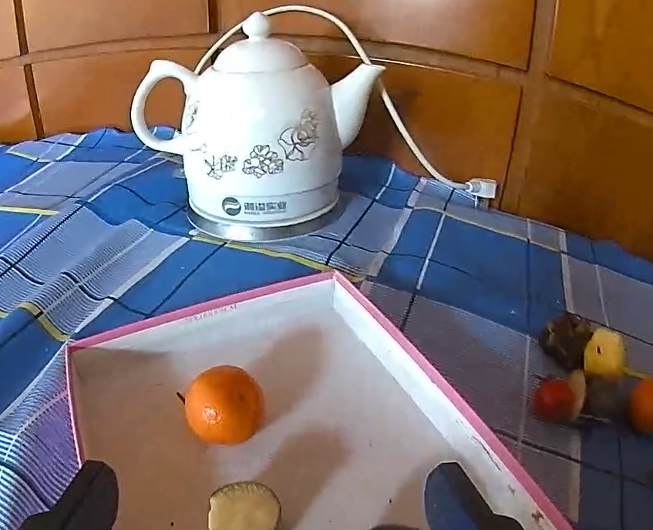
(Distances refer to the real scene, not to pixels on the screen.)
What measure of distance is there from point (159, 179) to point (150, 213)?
7.4cm

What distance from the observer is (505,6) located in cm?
42.6

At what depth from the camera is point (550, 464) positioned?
24.0cm

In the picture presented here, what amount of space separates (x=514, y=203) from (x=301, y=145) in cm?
29.1

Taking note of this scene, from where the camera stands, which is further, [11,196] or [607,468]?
[11,196]

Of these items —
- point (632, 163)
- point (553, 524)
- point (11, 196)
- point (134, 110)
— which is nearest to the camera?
point (553, 524)

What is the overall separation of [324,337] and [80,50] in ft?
2.014

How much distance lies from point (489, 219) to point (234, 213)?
269 mm

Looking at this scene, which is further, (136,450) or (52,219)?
(52,219)

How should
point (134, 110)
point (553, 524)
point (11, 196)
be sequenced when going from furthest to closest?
point (11, 196) > point (134, 110) > point (553, 524)

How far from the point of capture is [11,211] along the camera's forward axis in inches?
18.58

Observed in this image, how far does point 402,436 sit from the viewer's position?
24.5 centimetres

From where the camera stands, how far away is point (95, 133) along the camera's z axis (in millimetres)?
668

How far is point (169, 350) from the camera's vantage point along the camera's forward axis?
28.4 cm

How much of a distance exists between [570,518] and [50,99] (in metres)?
0.866

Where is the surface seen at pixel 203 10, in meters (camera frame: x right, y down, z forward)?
(-0.144, -0.332, 0.530)

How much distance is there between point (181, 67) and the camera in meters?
0.394

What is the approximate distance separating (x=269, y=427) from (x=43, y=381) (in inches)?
5.90

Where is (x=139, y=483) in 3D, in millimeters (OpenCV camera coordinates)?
(-94, 109, 206)

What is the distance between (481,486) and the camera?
220mm

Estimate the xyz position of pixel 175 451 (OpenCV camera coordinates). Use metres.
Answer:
(-0.079, 0.097, 0.225)

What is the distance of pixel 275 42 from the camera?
1.262 feet

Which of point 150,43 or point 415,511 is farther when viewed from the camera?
point 150,43
